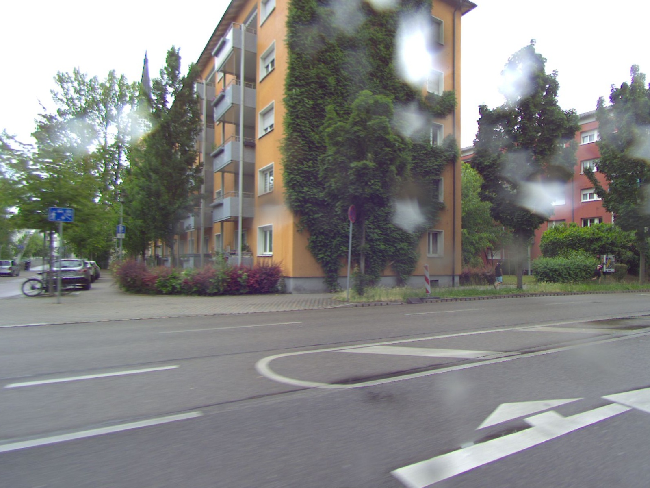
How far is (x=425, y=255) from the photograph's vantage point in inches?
813

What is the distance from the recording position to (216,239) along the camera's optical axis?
2698 cm

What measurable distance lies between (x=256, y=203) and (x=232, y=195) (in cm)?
123

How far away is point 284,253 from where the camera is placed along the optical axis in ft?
56.5

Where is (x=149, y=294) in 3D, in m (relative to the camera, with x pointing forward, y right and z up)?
(15.62, -6.67, -1.83)

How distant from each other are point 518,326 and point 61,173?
16.1 m

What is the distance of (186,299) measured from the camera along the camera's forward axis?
13702 mm

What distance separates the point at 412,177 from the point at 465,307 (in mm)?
9003

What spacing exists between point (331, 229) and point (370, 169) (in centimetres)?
427

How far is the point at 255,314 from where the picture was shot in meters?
10.7

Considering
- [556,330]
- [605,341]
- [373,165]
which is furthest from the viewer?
[373,165]

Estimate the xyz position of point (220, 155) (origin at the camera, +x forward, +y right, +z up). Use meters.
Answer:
(21.48, -5.46, 4.51)

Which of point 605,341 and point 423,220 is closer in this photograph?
point 605,341

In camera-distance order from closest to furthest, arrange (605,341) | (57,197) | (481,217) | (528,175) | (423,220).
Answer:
(605,341), (57,197), (528,175), (423,220), (481,217)

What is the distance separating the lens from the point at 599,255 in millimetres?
24872

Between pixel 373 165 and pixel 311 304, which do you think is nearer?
pixel 311 304

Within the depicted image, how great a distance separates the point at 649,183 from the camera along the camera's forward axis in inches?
819

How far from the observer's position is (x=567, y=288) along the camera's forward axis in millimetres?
18742

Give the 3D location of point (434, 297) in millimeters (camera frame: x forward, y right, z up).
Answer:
(15004, 4152, -1940)

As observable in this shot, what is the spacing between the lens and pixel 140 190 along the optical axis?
21.3 metres

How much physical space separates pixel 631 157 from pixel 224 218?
23070 mm

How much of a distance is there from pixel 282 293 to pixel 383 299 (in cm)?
435

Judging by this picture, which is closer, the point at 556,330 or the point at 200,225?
the point at 556,330
